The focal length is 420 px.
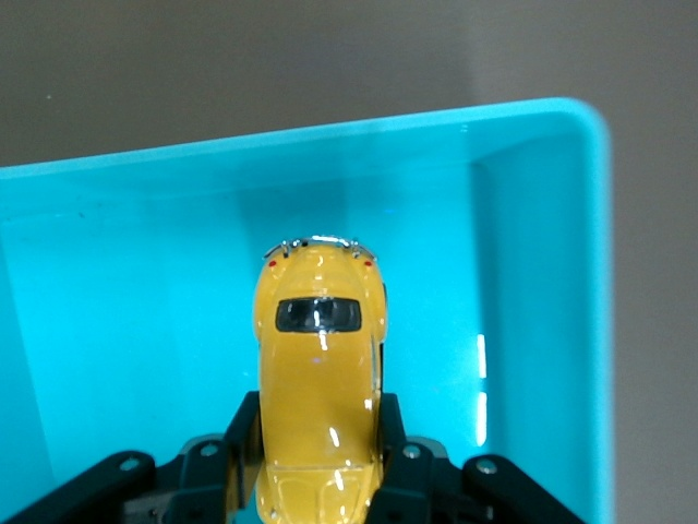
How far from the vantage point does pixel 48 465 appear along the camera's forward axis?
0.280m

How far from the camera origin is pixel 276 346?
0.446ft

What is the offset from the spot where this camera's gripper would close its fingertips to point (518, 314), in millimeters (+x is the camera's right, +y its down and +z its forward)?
(94, -34, 47)

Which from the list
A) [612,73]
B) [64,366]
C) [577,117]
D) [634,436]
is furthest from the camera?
[64,366]

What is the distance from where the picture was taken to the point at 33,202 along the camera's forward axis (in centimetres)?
22.6

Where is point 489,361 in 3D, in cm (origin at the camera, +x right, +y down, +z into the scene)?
(8.0, 5.7, 24.6)

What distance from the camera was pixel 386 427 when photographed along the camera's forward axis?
131mm

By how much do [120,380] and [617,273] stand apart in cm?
30.7

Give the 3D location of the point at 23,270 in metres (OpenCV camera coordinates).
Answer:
(-0.206, 0.004, 0.262)

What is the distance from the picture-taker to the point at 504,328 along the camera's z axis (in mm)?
234

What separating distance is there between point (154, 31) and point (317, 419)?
9.01 inches

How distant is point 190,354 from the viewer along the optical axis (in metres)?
0.262

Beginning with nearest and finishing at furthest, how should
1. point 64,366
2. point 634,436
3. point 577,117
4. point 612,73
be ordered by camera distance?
point 577,117, point 612,73, point 634,436, point 64,366

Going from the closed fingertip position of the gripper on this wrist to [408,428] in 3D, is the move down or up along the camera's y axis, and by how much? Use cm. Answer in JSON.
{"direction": "down", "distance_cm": 4.1}

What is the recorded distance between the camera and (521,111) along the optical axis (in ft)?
0.439

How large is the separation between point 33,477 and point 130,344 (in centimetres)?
10.9

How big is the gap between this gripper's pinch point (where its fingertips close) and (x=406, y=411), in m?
0.107

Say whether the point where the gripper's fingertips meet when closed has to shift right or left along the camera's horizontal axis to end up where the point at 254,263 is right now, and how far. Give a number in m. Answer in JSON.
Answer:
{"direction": "left", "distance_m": 0.047}

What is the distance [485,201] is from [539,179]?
0.187 feet

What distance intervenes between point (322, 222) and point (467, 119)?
122 mm

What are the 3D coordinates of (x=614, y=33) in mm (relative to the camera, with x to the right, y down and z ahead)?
(135, -119, 215)

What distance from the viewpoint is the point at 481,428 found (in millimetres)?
255

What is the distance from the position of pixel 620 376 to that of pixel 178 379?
26.7 cm

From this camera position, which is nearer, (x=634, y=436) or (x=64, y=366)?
(x=634, y=436)

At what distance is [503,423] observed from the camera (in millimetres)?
244

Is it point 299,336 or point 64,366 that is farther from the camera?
point 64,366
